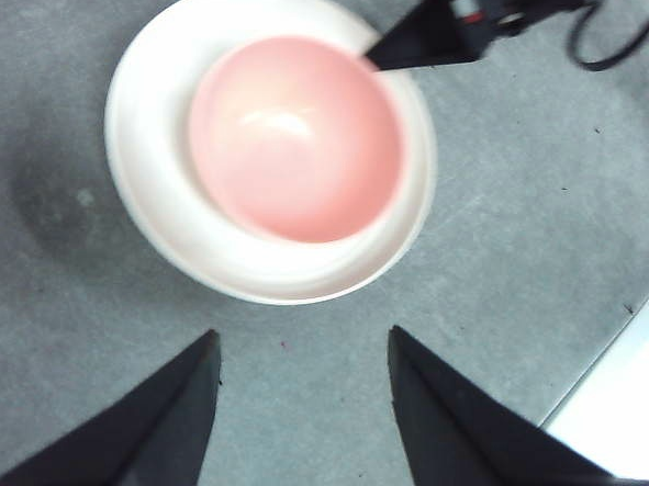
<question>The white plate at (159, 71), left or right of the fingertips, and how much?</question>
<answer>left by 8.9 centimeters</answer>
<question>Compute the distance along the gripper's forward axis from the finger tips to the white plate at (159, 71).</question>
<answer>20.8 centimeters</answer>
